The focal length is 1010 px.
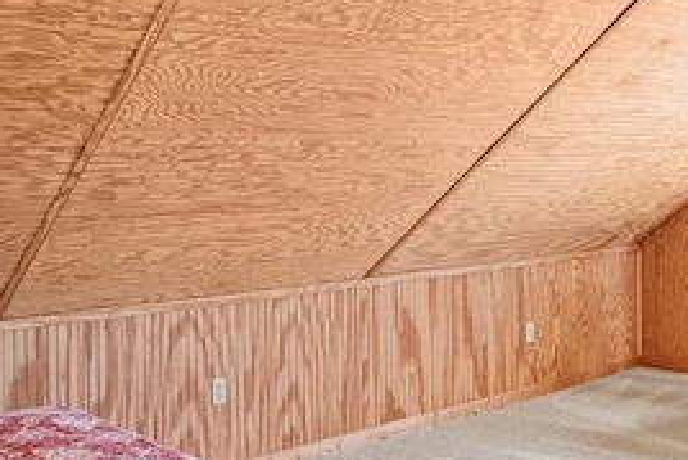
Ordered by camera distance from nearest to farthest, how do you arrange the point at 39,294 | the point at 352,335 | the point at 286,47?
1. the point at 286,47
2. the point at 39,294
3. the point at 352,335

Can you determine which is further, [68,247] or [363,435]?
[363,435]

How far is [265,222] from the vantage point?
3.51 metres

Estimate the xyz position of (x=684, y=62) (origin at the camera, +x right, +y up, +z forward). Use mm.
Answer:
(1341, 659, 3933)

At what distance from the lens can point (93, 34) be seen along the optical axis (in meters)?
2.37

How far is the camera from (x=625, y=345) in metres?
5.60

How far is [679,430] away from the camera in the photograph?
171 inches

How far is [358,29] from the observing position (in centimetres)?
282

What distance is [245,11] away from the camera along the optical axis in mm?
2530

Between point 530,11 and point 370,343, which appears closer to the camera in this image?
point 530,11

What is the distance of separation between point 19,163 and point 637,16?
210cm

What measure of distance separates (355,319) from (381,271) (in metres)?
0.23

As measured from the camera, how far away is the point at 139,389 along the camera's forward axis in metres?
3.59

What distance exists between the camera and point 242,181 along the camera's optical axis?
127 inches

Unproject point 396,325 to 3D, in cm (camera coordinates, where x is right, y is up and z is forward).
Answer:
(23, -41, 440)

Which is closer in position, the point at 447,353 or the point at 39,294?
the point at 39,294

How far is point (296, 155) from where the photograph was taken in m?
3.23

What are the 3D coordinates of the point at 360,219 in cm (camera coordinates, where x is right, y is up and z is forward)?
(6, 4, 380)

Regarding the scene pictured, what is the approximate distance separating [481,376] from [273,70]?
8.02ft

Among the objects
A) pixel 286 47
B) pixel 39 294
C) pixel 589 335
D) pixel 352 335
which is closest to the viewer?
pixel 286 47

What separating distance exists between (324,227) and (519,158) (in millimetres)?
852

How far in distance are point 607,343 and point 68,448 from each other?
3.87 meters

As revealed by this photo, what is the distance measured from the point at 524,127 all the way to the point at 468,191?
15.2 inches
